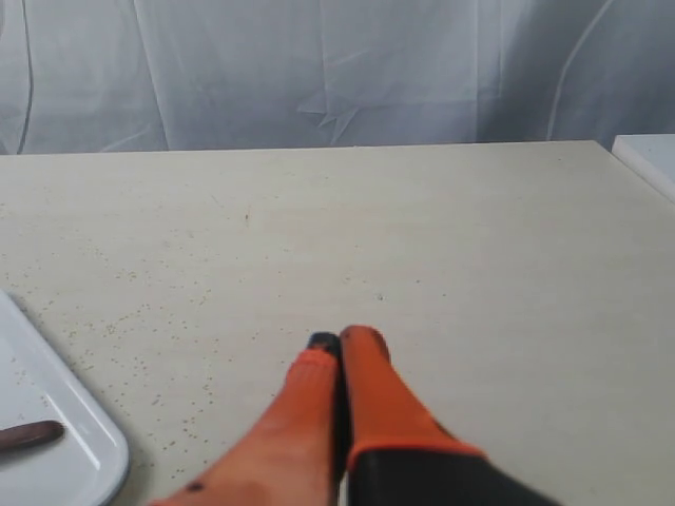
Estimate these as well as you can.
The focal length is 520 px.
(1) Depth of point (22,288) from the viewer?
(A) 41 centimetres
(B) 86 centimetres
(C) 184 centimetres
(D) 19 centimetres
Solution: A
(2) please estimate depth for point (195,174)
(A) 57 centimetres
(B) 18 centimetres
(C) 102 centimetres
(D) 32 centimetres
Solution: A
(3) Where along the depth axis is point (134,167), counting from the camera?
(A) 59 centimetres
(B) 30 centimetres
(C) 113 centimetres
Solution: A
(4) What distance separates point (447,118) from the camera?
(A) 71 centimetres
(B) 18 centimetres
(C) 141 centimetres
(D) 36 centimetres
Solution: A
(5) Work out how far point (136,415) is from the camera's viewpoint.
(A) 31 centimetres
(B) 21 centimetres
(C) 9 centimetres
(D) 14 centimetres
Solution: A
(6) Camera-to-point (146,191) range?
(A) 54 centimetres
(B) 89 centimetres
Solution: A
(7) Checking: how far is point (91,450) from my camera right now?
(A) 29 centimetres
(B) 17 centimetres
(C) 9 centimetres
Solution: A
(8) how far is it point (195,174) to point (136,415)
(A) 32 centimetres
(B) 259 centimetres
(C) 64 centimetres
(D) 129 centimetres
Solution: A
